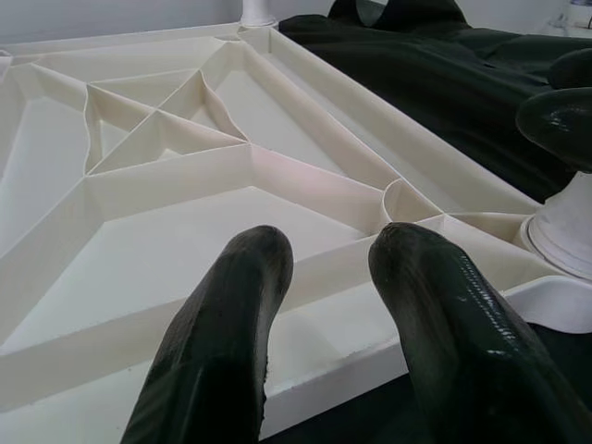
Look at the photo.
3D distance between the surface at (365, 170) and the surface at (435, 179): 4.1 cm
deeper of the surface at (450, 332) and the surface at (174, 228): The surface at (174, 228)
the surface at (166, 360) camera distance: 5.9 cm
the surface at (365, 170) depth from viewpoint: 18.8 cm
